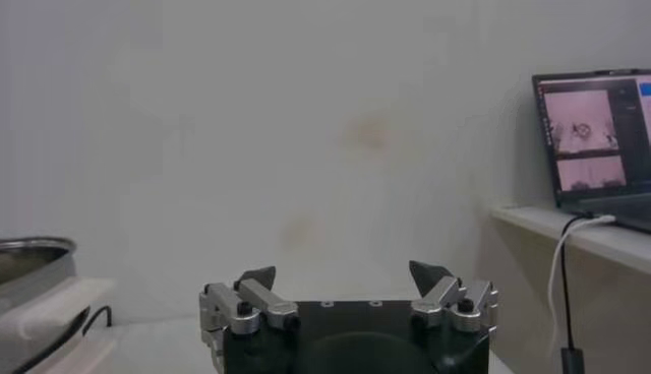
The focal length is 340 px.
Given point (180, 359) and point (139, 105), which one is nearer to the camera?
point (180, 359)

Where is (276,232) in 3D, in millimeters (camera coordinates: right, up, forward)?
(-99, -74, 643)

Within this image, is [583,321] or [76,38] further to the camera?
[583,321]

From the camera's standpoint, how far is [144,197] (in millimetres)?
610

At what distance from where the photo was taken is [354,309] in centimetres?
16.4

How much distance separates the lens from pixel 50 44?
560 mm

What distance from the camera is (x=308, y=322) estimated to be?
15.5 centimetres

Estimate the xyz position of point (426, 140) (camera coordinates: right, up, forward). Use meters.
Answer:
(0.193, 0.103, 0.657)

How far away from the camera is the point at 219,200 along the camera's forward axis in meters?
0.625

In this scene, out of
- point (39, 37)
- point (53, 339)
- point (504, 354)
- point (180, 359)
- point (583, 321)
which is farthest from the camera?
point (504, 354)

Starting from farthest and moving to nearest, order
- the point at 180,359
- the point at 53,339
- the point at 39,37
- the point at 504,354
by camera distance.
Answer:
the point at 504,354 > the point at 39,37 > the point at 180,359 > the point at 53,339

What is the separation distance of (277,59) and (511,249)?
23.86 inches

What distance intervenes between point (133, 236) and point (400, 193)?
50.9 cm

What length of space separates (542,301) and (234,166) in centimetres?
70.3

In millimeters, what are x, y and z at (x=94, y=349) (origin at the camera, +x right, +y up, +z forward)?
(-229, -152, 324)

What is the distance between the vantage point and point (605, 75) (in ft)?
2.119

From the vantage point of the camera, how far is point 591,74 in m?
0.641

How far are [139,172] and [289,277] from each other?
33.9cm

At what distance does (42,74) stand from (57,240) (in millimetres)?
351

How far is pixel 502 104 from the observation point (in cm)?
66.7

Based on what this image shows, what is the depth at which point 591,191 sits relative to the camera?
0.606 meters

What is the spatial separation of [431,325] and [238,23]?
605mm

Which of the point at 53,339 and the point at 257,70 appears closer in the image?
the point at 53,339
